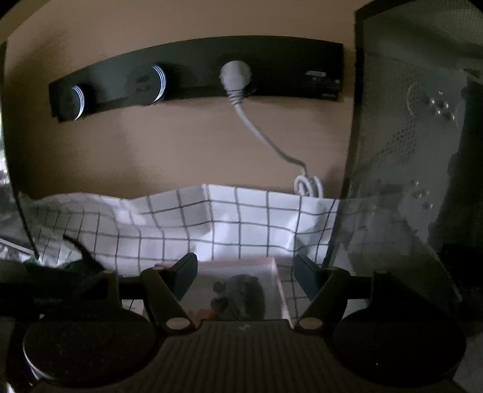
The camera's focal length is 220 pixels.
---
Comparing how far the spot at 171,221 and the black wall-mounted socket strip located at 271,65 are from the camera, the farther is the spot at 171,221.
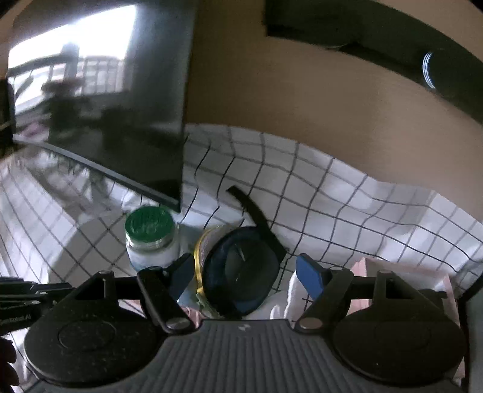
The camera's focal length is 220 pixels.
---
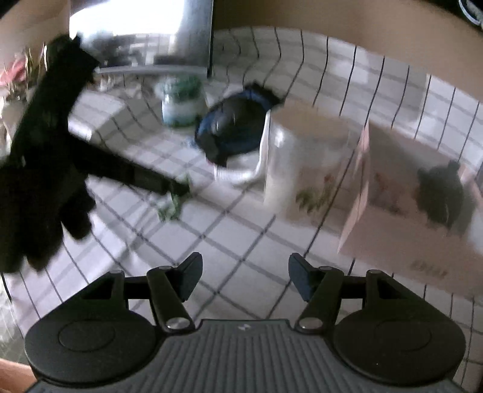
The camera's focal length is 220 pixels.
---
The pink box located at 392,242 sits 16cm from the camera.
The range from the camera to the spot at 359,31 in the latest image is 25cm.
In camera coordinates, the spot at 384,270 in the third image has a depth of 19cm.
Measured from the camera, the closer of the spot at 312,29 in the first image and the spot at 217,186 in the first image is the spot at 312,29 in the first image.
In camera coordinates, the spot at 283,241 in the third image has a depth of 21cm.
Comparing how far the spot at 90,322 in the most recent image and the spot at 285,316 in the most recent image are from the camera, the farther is the spot at 285,316 in the most recent image.
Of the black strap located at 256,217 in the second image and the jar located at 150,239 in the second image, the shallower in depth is the jar.
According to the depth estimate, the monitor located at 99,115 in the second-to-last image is 25cm from the camera.
